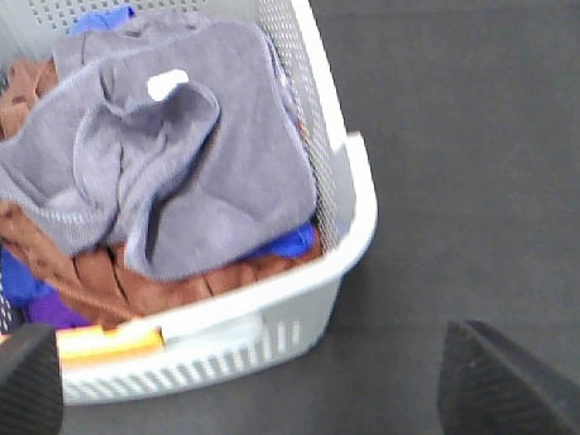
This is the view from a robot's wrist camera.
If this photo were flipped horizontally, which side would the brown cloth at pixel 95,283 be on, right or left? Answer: right
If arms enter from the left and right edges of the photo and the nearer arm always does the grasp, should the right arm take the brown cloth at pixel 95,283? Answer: no
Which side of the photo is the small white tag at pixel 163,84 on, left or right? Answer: left
